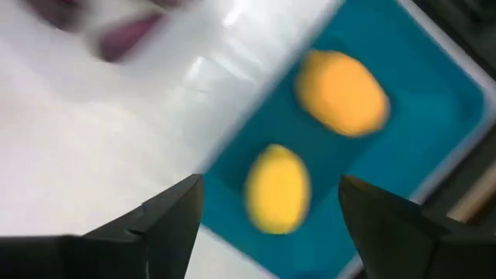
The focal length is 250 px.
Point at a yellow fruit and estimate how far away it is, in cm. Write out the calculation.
Position in the image: (277, 181)
Edges: (277, 145), (277, 233)
Span in pixels = 233 − 145 = 88 px
Physical span ≈ 6.6 cm
Depth = focal length × physical span / span in pixels = 250 × 6.6 / 88 = 18.8 cm
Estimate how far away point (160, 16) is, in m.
0.189
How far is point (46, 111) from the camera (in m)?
0.207
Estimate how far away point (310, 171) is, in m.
0.227
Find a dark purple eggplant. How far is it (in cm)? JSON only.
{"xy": [119, 39], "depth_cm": 18.3}
